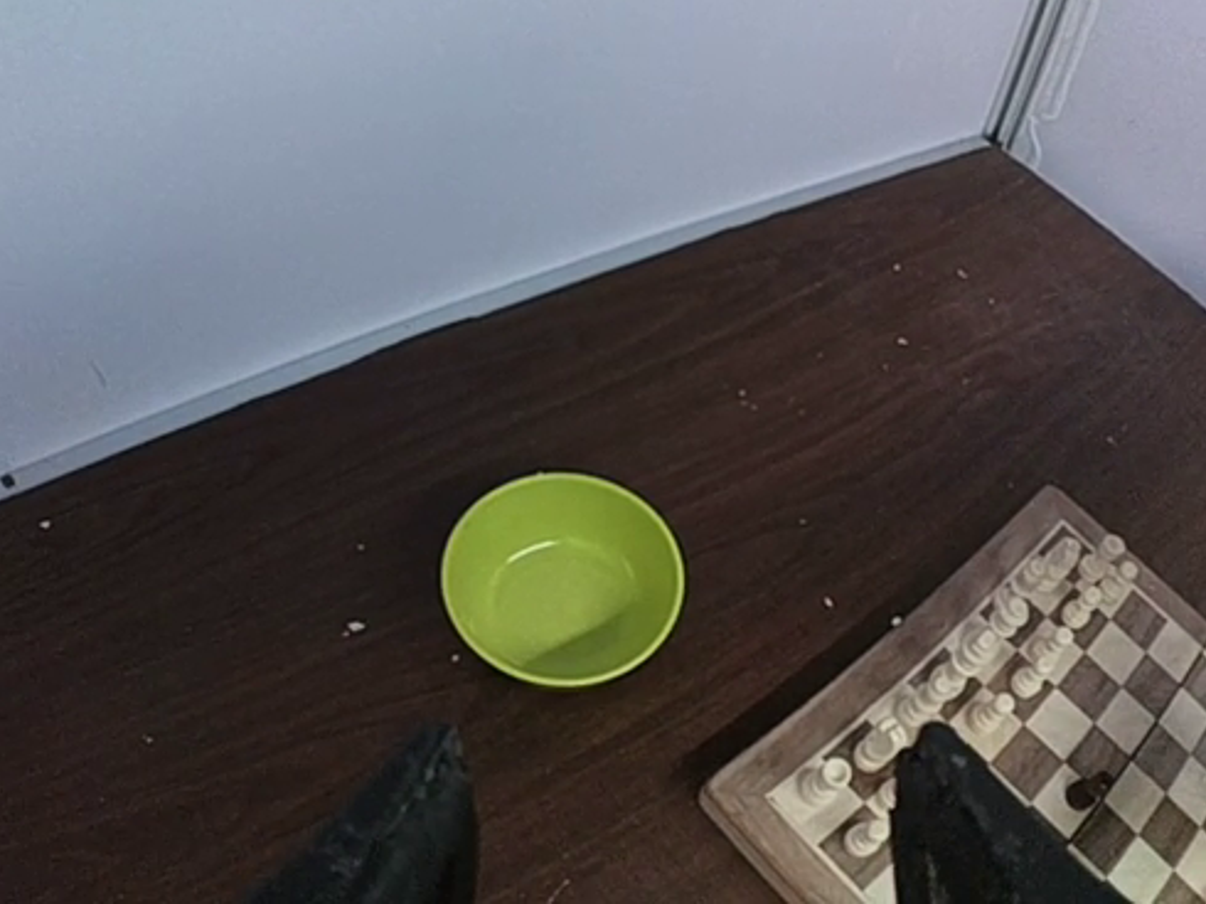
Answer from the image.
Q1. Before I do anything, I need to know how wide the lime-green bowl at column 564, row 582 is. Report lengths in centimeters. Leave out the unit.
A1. 11.4

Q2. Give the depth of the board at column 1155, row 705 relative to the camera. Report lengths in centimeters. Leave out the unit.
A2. 37.2

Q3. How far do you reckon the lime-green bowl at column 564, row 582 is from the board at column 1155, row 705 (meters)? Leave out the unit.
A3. 0.329

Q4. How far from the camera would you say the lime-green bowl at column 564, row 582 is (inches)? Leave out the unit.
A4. 16.1

